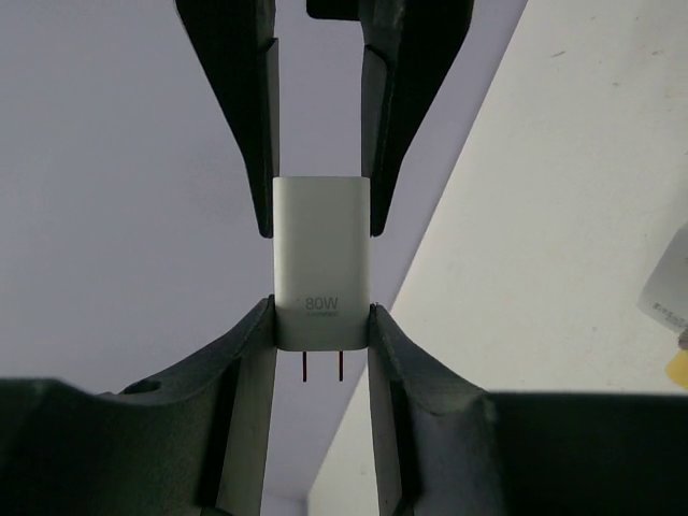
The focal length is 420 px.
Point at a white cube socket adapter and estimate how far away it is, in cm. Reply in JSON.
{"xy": [320, 215], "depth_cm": 13.3}
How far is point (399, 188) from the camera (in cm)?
68.5
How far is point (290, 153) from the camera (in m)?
0.650
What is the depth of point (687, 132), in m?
0.285
